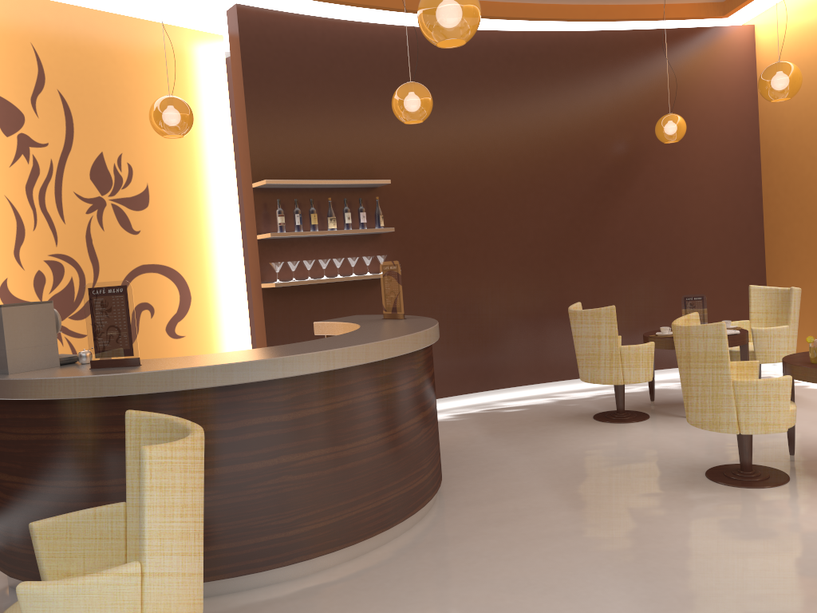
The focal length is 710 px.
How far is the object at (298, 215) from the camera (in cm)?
622.8
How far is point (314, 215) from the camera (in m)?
6.285
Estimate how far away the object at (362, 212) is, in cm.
659.8
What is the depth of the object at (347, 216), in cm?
651.4
